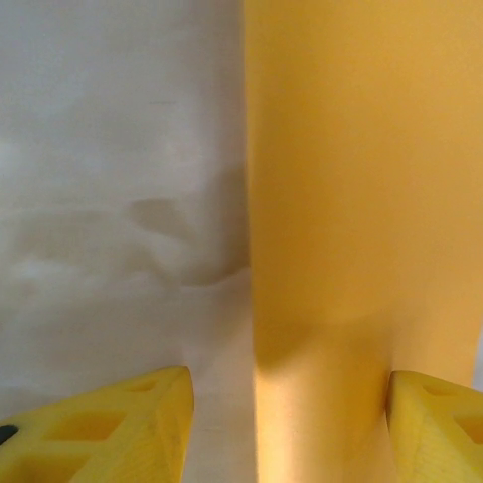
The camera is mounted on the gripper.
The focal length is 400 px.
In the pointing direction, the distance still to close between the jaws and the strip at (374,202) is 26 mm.
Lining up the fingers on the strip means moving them 21 mm to the right and 37 mm up.
